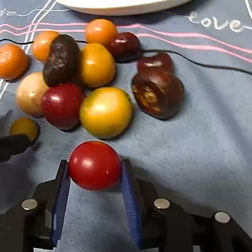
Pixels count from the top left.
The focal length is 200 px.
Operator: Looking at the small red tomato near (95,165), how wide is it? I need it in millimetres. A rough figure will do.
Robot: 31 mm
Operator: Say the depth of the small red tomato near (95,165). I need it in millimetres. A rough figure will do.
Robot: 109 mm
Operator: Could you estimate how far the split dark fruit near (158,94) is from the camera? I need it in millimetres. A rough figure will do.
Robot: 142 mm
